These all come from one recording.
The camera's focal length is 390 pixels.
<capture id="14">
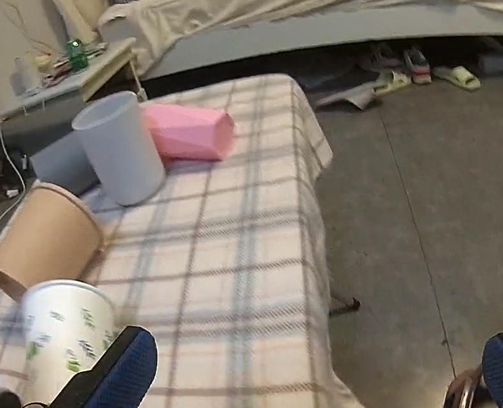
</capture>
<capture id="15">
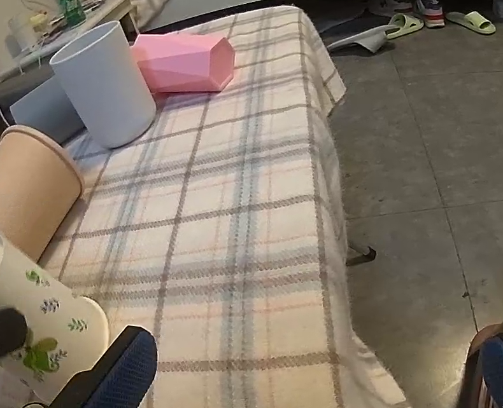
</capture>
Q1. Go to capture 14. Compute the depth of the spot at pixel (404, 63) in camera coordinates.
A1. Estimated at 162.1cm.

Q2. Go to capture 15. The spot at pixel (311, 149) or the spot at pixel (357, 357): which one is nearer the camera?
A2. Should be the spot at pixel (357, 357).

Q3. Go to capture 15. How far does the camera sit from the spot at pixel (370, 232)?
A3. Somewhere near 82.6cm.

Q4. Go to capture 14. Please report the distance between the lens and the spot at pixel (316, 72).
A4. Depth: 181.5cm.

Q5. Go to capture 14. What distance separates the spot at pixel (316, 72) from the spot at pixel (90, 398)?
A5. roughly 189.7cm

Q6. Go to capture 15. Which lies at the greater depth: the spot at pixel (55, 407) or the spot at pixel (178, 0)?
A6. The spot at pixel (178, 0) is the more distant one.

